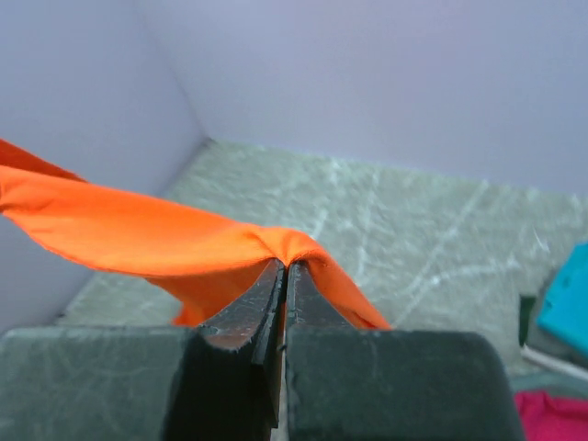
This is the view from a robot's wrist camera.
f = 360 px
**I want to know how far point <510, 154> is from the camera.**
28.0 inches

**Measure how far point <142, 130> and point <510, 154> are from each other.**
34.7 inches

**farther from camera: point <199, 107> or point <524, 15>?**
Point <199, 107>

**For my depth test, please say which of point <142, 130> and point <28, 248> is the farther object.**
Point <142, 130>

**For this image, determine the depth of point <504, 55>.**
22.9 inches

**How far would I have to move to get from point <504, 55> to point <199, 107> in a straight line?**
31.4 inches

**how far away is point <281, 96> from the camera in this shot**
34.6 inches

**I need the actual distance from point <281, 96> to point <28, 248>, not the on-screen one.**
26.0 inches

